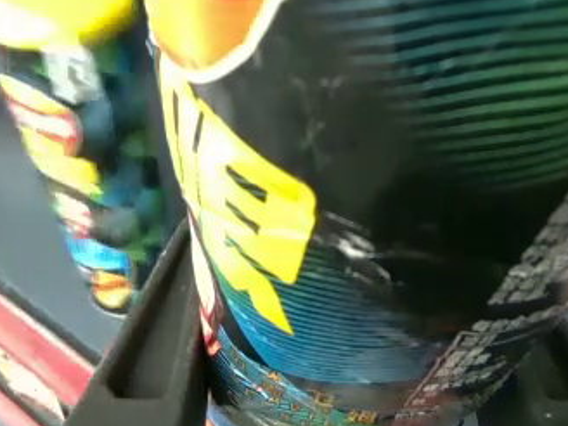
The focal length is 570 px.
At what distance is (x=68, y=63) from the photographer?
259 millimetres

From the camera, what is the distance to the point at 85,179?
30.3 centimetres

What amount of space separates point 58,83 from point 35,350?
0.207 metres

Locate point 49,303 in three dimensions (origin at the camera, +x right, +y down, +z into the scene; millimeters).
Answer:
(-164, 64, 397)

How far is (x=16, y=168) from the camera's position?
0.505 meters

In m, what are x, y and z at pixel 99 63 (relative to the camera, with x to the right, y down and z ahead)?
(-0.085, -0.069, 0.266)

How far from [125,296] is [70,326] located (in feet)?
0.156

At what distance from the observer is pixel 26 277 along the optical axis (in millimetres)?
413

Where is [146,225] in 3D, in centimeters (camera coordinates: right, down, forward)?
(-8.3, 0.8, 34.3)

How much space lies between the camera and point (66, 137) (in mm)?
284

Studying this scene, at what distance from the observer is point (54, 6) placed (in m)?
0.257

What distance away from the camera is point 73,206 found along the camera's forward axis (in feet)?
1.058

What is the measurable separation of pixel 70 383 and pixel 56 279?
0.079 m

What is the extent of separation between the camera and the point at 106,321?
387 mm

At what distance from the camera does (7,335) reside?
1.311 ft
